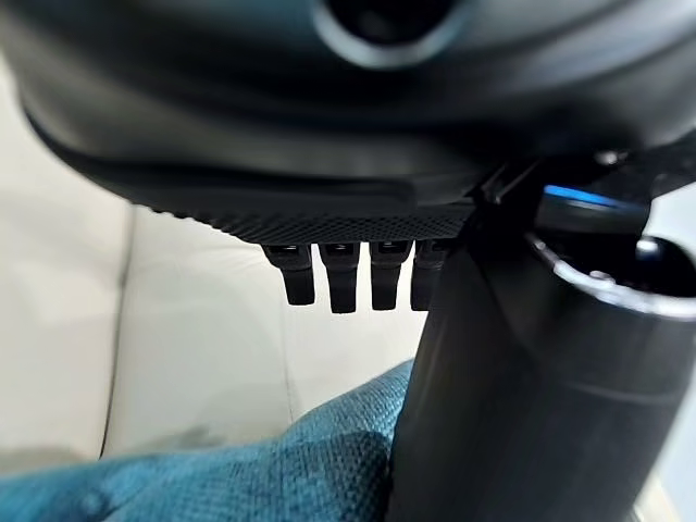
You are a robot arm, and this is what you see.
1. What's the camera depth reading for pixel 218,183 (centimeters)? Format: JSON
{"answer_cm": 6.1}
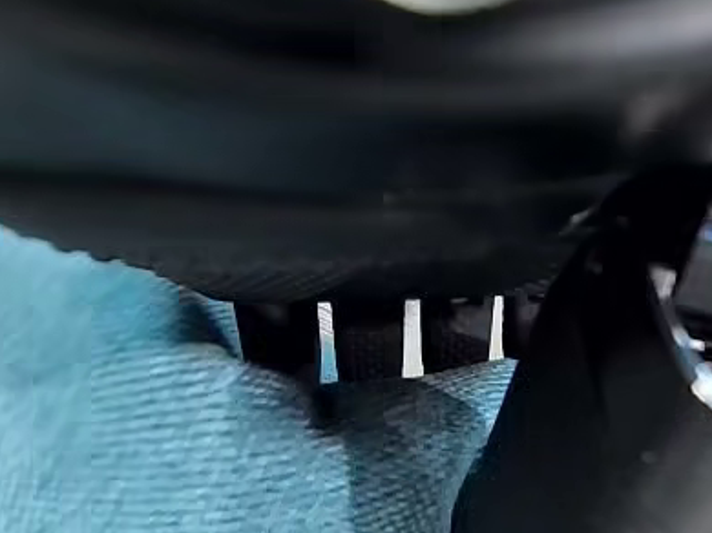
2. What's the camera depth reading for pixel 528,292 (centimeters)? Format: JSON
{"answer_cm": 8.4}
